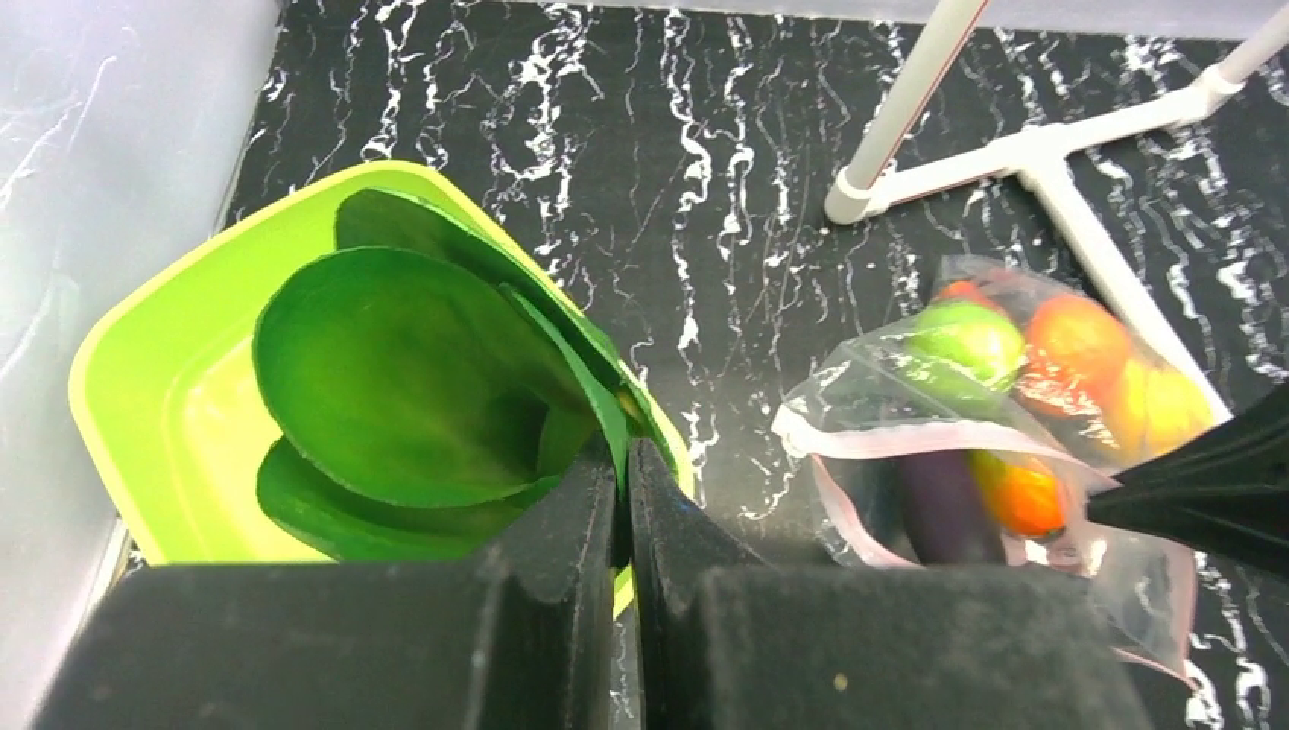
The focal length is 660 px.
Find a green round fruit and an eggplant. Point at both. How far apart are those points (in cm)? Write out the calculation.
Green round fruit: pixel (964, 345), depth ≈ 38.7 cm
Eggplant: pixel (955, 533), depth ≈ 36.9 cm
Gap across the image ≈ 10.7 cm
Depth gap = 38.7 - 36.9 = 1.8 cm
Total distance = √(gap across the image² + depth gap²) = √(10.7² + 1.8²) = 10.9 cm
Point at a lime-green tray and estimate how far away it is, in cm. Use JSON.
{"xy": [177, 426], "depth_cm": 45.0}
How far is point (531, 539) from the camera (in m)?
0.09
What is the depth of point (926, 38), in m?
0.39
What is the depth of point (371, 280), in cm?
14.5
